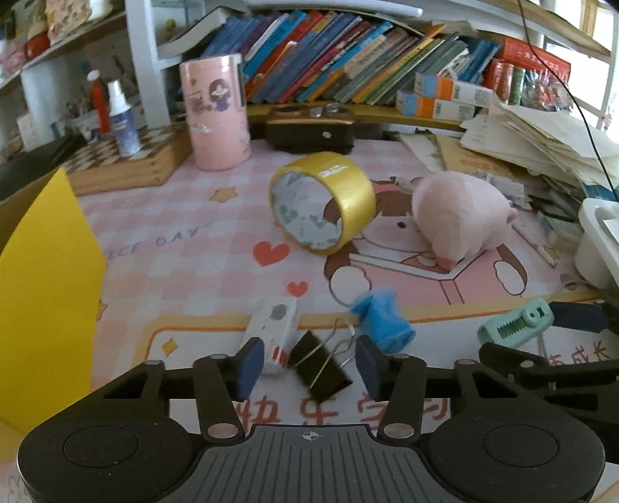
Work out how far the surface at (162,63) is from the camera's viewpoint. [m]
Answer:
About 0.407 m.
Work out how far the surface at (475,166) is from the camera's viewpoint. [m]
Answer:
About 0.392 m.
Work out how far the surface at (323,80) is from the camera's viewpoint. [m]
Answer:
About 0.491 m.
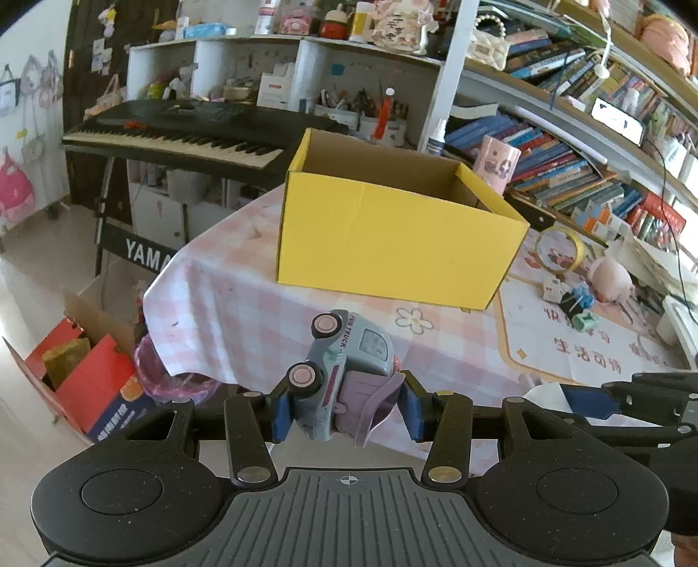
Work out how far the surface at (165,114) is from the camera's viewpoint. [m]
Answer:
About 0.724 m.
Work out how far the surface at (246,42) is from the camera's viewpoint. [m]
Answer:
About 0.842 m.
Work out how far the surface at (221,269) is from the camera's viewpoint. [m]
Answer:
About 0.321 m.
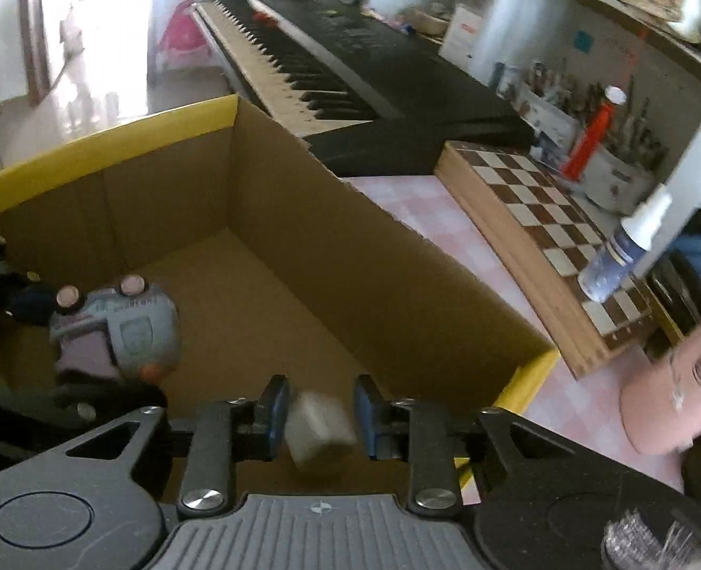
Work out how far the surface at (355,215) is from the camera's viewpoint. [m]
Answer:
About 0.198 m.
Work out how far the surface at (220,11) is from the camera's viewpoint. [m]
Answer:
About 0.760 m.
Work out how far the surface at (125,61) is from the camera's viewpoint. [m]
Answer:
About 1.997 m.
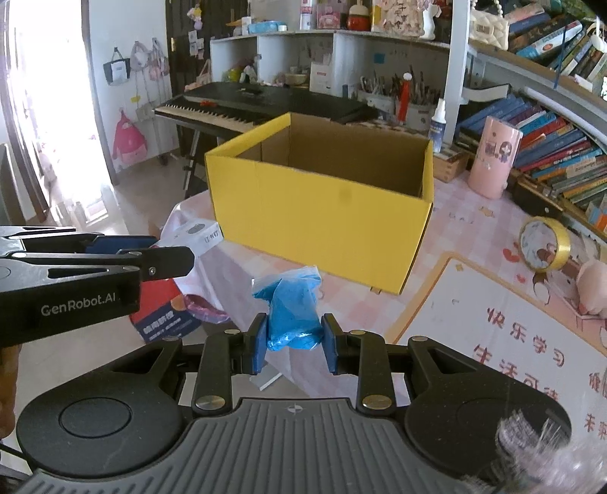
Work out how far the surface at (326,171) is from the camera's viewpoint. [m]
Answer:
About 0.466 m.
Work out how far the surface at (281,441) is from the camera's viewpoint. [m]
Answer:
About 0.045 m.
Work out how far the surface at (135,229) is from the camera's viewpoint. [m]
Answer:
About 1.643 m.
